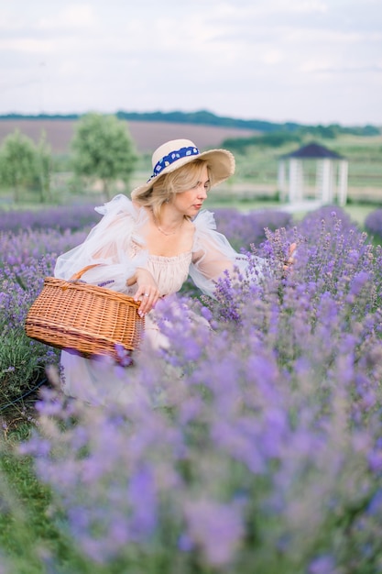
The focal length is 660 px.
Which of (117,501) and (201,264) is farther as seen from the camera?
(201,264)

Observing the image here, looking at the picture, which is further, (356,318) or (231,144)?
(231,144)

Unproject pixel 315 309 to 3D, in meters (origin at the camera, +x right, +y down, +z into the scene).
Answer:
(0.42, 0.08, 2.21)

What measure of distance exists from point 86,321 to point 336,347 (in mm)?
1016

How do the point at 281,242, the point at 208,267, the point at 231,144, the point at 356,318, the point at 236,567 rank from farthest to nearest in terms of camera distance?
the point at 231,144
the point at 208,267
the point at 281,242
the point at 356,318
the point at 236,567

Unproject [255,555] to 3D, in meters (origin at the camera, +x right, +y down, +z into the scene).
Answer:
(0.11, 0.46, 1.14)

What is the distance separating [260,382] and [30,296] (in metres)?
2.40

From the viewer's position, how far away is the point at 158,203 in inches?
119

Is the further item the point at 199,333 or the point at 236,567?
the point at 199,333

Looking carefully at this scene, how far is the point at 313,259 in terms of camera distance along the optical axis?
288cm

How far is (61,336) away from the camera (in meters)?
2.50

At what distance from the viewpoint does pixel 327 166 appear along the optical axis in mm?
26297

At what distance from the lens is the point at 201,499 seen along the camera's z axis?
1.05m

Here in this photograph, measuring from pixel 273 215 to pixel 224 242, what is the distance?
203 inches

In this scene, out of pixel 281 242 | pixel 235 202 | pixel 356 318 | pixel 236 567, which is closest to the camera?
pixel 236 567

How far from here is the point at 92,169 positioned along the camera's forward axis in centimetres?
2530

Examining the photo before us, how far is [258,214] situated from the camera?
28.2 ft

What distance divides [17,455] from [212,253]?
1.34 m

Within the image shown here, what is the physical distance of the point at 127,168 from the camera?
2533cm

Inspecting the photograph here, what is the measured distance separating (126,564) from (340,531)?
41 centimetres

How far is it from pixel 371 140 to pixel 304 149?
20.9ft

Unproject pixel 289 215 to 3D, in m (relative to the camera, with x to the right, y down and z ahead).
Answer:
(1.34, -0.98, 9.03)

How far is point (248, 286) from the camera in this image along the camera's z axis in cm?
254
